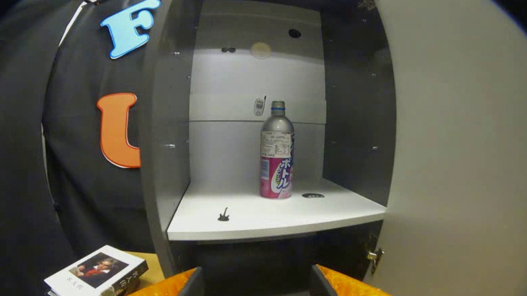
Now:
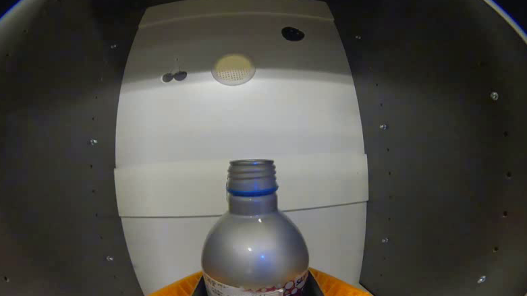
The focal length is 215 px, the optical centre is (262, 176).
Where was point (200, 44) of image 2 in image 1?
[242, 33]
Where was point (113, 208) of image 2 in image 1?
[187, 115]
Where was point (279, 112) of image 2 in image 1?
[283, 75]
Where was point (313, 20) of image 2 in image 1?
[308, 25]
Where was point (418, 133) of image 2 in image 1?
[347, 90]
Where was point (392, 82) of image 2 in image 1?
[341, 67]
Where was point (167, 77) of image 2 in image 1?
[223, 49]
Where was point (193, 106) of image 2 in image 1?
[239, 67]
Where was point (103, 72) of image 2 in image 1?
[189, 41]
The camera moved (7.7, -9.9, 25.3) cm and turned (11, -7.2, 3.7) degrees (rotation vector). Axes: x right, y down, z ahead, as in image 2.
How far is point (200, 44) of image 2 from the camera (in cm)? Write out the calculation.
Same point in image 1: (242, 33)
Lens distortion: too large to triangulate
Depth by eye ≈ 25.1 cm
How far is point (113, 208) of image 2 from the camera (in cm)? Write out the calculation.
Same point in image 1: (187, 115)
Lens distortion: too large to triangulate
Depth by eye ≈ 22.8 cm
